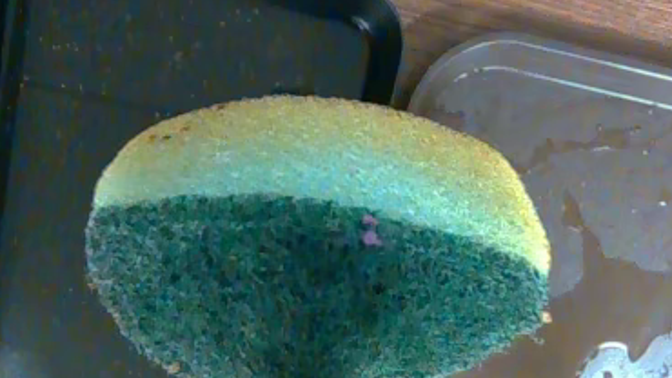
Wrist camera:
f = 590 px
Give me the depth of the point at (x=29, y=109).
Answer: 10.9 inches.
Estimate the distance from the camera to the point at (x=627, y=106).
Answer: 11.9 inches.
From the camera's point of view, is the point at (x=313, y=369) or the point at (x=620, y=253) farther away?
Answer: The point at (x=620, y=253).
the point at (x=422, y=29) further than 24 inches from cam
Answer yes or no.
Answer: No.
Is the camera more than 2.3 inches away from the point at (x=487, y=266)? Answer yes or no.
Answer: Yes.
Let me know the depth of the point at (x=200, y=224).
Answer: 2.8 inches.
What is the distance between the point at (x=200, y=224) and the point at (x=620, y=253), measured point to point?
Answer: 11.5 inches.
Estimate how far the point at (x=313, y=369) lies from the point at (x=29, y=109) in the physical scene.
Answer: 10.1 inches.
